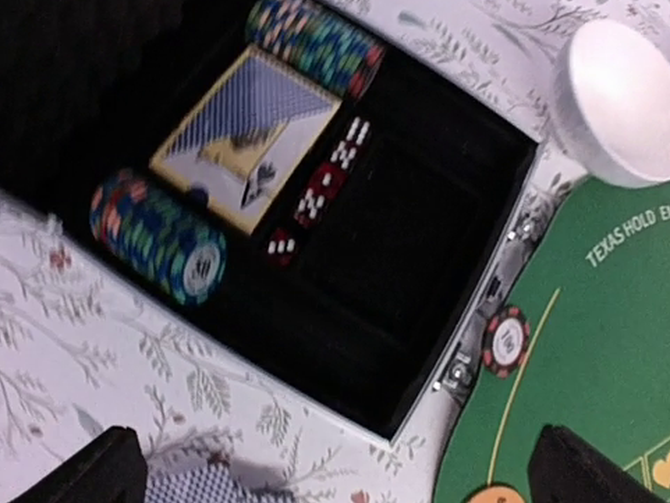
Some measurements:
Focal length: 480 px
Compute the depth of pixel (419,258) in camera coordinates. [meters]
0.27 m

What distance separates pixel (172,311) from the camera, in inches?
9 in

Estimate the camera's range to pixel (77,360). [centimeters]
23 cm

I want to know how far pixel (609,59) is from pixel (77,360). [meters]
0.39 m

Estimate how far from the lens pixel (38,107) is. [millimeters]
160 mm

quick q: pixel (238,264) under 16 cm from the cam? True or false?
false

